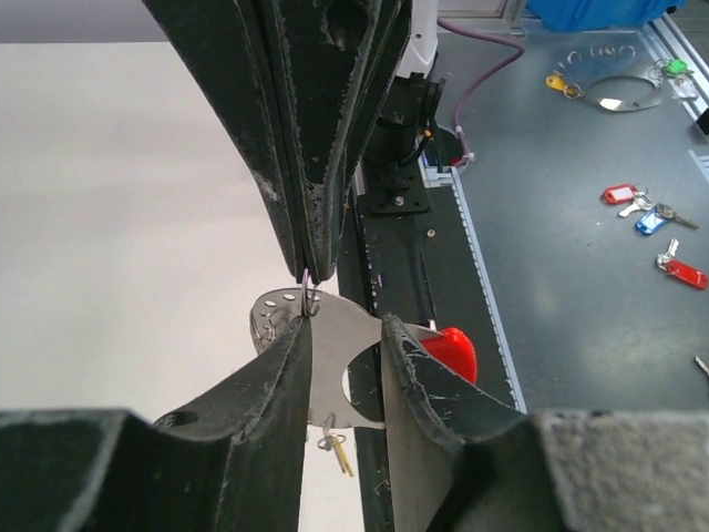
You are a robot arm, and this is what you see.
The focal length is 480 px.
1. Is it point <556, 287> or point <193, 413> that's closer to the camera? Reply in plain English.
It's point <193, 413>.
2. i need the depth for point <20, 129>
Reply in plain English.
59.3 centimeters from the camera.
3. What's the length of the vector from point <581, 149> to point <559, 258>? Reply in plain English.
approx 19.0 centimeters
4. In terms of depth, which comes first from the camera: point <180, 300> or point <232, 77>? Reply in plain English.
It looks like point <232, 77> is nearer.
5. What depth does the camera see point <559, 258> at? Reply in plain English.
Somewhere near 54.1 centimeters.
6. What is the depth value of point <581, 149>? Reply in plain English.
The depth is 63.7 centimeters.
